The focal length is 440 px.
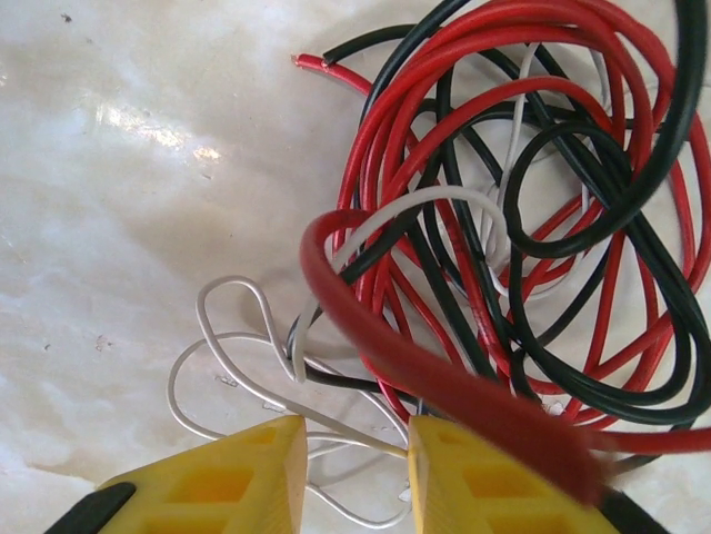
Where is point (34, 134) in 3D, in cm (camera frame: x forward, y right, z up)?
(10.8, -8.0, 3.4)

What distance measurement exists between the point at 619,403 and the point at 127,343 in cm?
12.8

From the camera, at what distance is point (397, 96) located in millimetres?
91

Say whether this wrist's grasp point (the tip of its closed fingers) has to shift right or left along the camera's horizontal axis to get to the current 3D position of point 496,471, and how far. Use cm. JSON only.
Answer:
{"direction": "right", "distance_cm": 2.2}

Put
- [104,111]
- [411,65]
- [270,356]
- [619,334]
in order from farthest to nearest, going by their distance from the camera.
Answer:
[619,334] → [270,356] → [104,111] → [411,65]

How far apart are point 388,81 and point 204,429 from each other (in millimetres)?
113

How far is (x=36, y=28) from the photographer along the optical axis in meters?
0.10

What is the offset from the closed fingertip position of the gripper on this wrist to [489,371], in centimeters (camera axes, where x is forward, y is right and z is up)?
(1.5, 3.3, 1.1)

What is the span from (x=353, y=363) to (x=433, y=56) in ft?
0.29

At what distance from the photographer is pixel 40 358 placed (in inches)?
4.77

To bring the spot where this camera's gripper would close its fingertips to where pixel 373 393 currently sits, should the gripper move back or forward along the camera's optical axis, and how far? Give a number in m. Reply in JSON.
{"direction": "forward", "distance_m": 0.047}

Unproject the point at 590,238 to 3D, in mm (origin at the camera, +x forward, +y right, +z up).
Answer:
(91, 49, 7)

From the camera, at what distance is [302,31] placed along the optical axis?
0.372 ft

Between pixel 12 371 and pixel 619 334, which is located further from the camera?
pixel 619 334

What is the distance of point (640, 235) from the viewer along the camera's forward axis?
0.354 ft

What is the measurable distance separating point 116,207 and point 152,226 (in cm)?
1.0

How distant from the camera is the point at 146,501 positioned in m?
0.06

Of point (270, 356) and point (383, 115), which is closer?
point (383, 115)

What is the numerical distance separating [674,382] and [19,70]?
0.17 meters

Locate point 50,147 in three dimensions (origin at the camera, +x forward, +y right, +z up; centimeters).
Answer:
(11.0, -7.7, 3.1)

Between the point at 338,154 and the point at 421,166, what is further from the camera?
the point at 338,154

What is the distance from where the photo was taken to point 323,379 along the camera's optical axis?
0.13 meters

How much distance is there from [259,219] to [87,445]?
0.09 meters

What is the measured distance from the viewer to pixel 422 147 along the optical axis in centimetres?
9.5

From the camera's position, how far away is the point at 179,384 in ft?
0.43

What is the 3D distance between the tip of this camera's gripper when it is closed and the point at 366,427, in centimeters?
5.4

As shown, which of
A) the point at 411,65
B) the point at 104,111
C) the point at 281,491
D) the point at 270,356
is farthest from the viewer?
the point at 270,356
